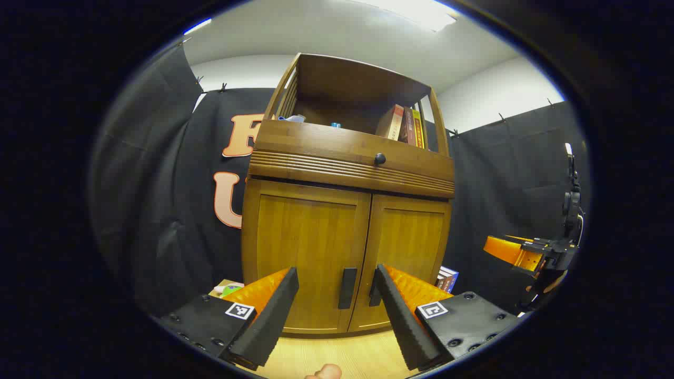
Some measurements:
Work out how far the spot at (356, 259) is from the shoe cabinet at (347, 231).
8.2 cm

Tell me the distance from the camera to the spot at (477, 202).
85.8 cm

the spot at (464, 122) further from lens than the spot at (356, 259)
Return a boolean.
True

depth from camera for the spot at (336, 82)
64.4 cm

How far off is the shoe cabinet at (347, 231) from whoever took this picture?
36.7 cm

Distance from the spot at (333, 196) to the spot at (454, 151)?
135.2 cm

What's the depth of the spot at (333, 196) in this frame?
36.0 cm

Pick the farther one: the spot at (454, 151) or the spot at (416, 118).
The spot at (454, 151)

